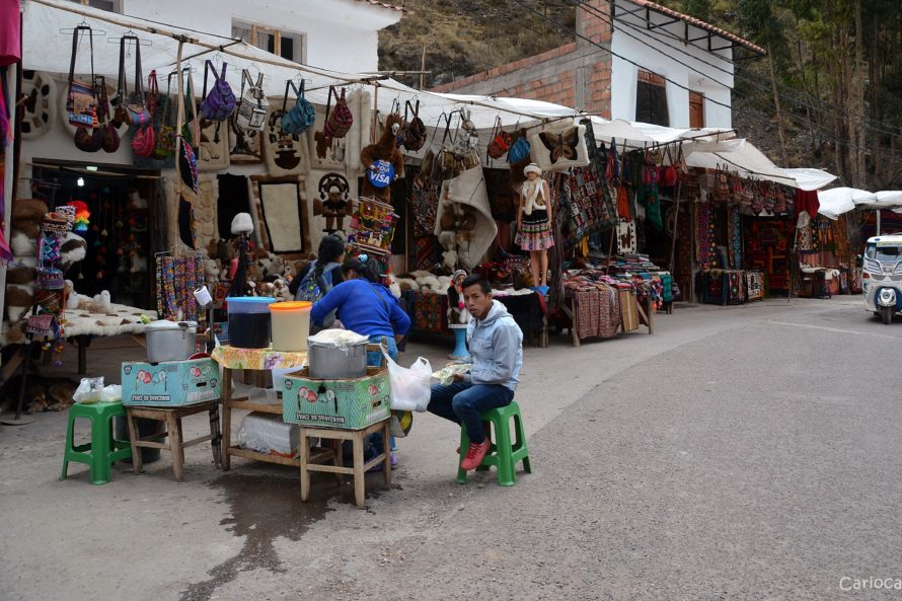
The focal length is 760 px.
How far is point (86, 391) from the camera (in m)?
5.051
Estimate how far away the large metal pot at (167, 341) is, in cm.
507.4
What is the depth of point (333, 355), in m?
4.496
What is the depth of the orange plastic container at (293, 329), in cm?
498.0
